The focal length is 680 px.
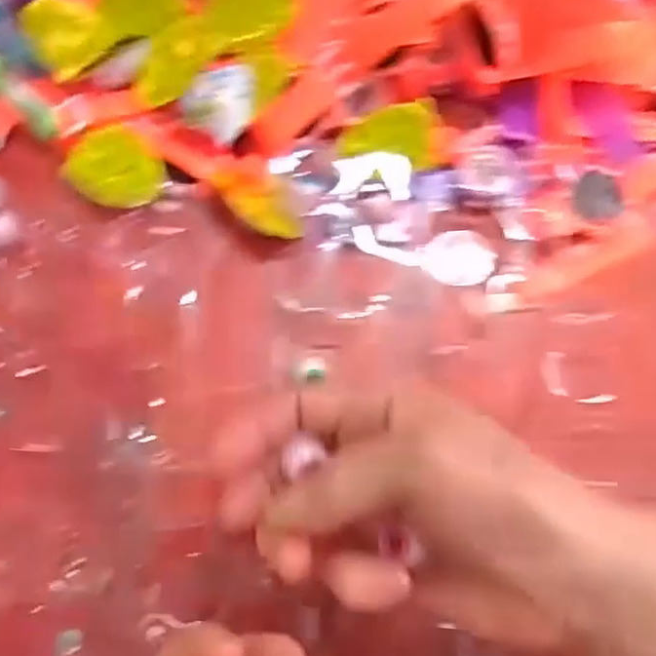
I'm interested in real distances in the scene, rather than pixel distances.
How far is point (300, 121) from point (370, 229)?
7.2 centimetres

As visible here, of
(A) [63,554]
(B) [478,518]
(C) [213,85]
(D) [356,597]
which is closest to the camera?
(B) [478,518]

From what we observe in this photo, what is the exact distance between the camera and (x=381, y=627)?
31.5cm

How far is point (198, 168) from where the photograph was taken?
0.357 meters

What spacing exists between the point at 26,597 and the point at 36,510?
39mm

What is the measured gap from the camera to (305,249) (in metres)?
0.353

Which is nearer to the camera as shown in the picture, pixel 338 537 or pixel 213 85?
pixel 338 537

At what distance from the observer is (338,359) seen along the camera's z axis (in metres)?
0.336

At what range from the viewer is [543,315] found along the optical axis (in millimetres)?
362

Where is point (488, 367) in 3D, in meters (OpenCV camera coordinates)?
(0.080, 0.020, 0.348)

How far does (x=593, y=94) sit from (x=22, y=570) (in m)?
0.377

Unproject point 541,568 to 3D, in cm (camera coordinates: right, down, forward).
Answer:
(6.2, 7.0, 20.2)

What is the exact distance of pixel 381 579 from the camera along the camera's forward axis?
0.225 m

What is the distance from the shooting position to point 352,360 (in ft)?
1.103

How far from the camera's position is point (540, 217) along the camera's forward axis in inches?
13.87

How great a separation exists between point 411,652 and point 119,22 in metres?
0.351

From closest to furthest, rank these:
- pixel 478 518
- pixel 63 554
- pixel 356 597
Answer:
pixel 478 518, pixel 356 597, pixel 63 554

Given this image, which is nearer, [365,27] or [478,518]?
[478,518]

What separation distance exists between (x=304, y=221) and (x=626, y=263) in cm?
16.9

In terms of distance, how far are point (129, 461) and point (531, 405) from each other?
0.648 feet

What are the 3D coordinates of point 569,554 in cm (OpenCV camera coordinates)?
(6.9, 6.6, 20.2)

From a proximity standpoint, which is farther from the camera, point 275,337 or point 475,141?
point 475,141

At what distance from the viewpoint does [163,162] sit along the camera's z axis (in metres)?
0.357
